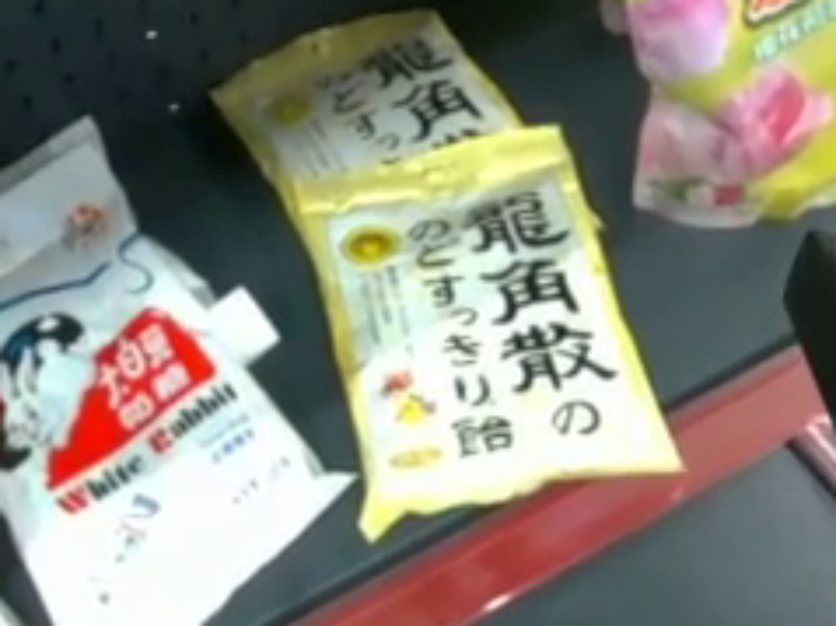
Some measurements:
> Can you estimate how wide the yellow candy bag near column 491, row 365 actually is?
Approximately 12.4 cm.
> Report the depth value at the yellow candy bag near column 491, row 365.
Somewhere near 49.9 cm.
